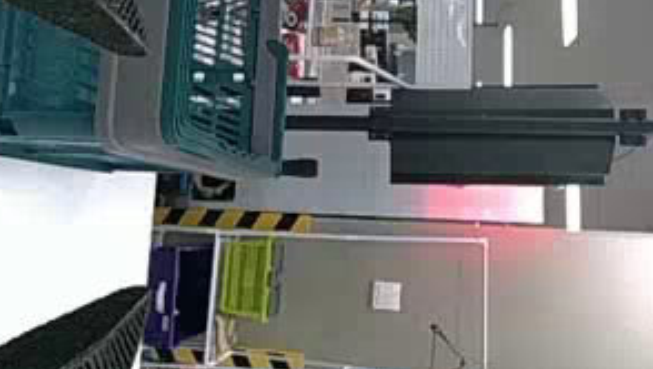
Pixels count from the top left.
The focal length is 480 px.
Question: Is the camera more than 300 cm away from the surface at (x=485, y=276)? (Y/N)
Answer: N

Question: Distance from camera: which is greater, the surface at (x=334, y=161) or the surface at (x=174, y=292)?
Answer: the surface at (x=334, y=161)

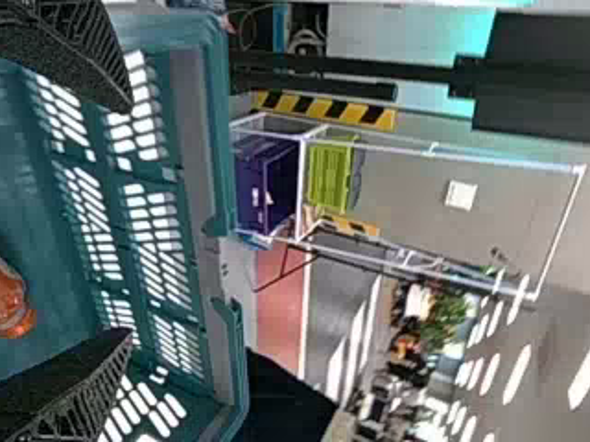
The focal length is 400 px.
Question: Is the camera more than 130 cm away from the surface at (x=340, y=225)? (Y/N)
Answer: Y

Question: Distance from camera: which is greater, the surface at (x=181, y=229) or the surface at (x=421, y=146)?
Answer: the surface at (x=421, y=146)

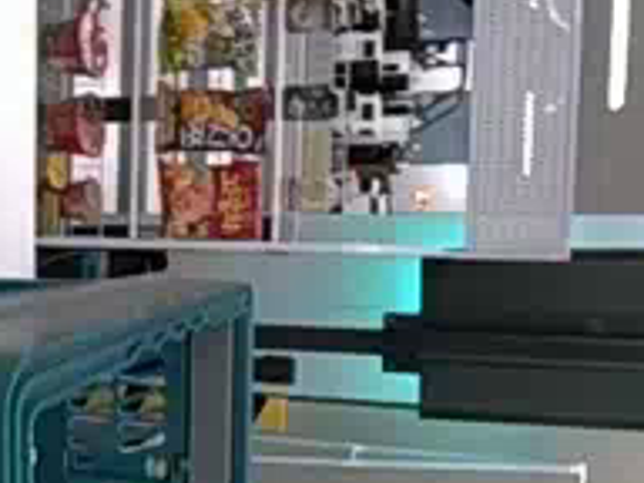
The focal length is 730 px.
Question: Is the camera more than 100 cm away from the surface at (x=387, y=377)? (Y/N)
Answer: Y

Question: Distance from camera: which is greater, the surface at (x=166, y=105) or the surface at (x=313, y=229)?
Answer: the surface at (x=313, y=229)

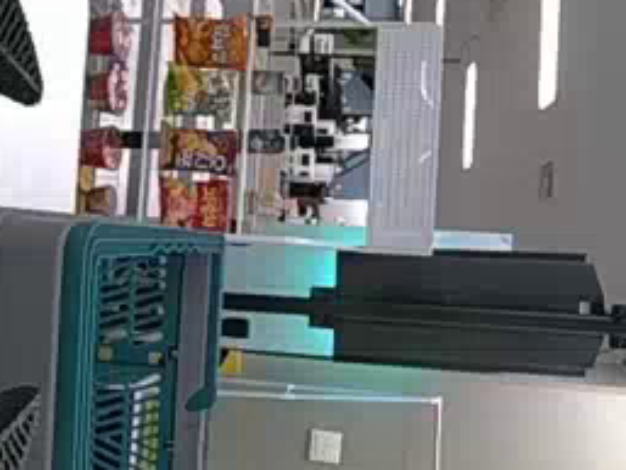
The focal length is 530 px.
Question: Is the camera more than 300 cm away from the surface at (x=422, y=385)? (Y/N)
Answer: N

Question: Distance from camera: which is greater, the surface at (x=549, y=40) or the surface at (x=500, y=84)?
Answer: the surface at (x=500, y=84)

